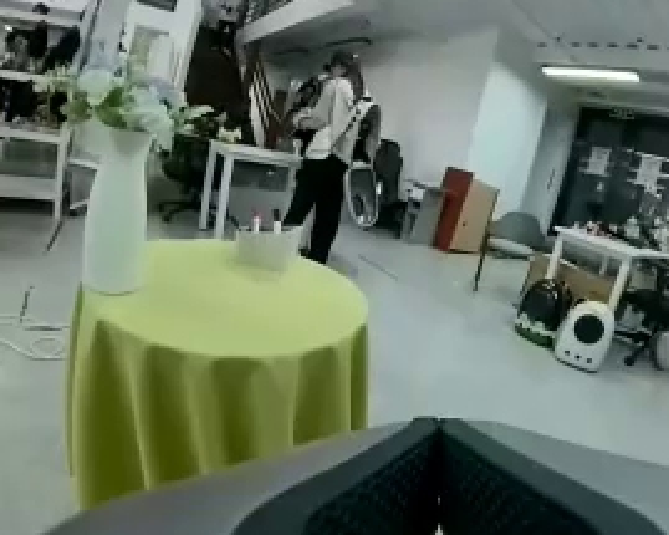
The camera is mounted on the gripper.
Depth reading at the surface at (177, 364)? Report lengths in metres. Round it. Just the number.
0.5
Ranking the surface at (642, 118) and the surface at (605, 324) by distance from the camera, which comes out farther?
surface at (642, 118)
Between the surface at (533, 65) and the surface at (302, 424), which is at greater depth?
surface at (533, 65)
